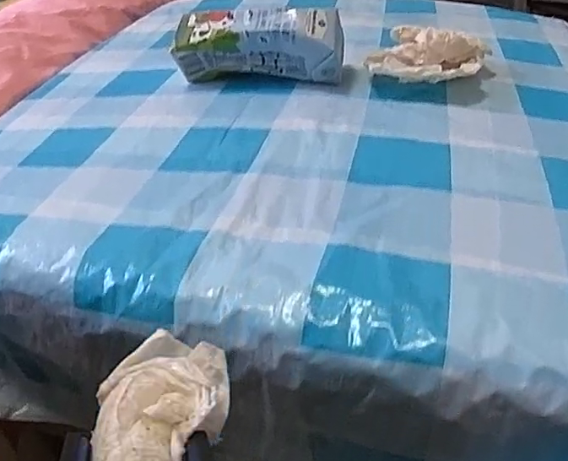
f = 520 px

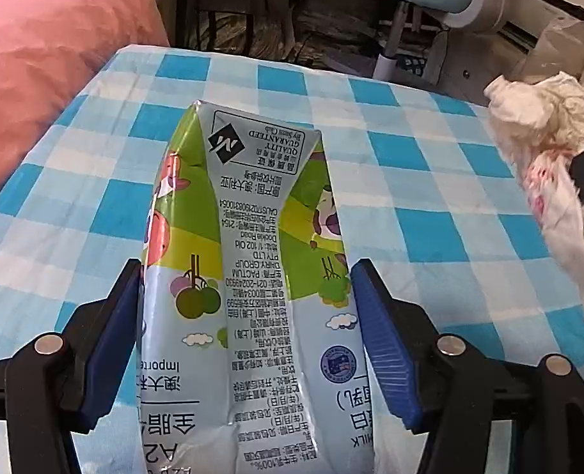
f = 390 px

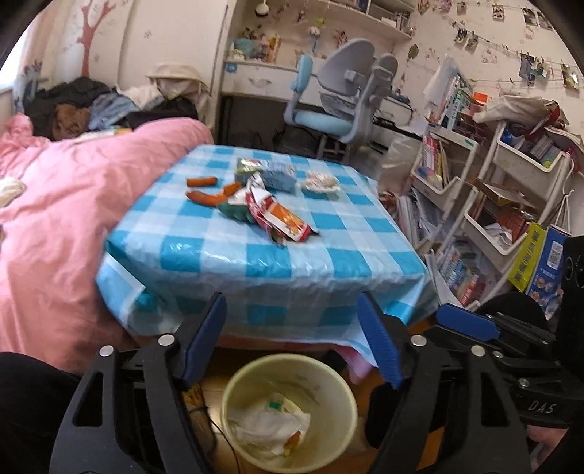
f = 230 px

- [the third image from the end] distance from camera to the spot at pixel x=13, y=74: 45.5 centimetres
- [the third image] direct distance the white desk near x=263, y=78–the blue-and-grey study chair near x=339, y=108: 49.9 centimetres
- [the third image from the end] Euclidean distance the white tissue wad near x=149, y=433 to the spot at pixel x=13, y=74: 47.0 centimetres
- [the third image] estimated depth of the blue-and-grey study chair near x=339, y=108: 87.5 centimetres
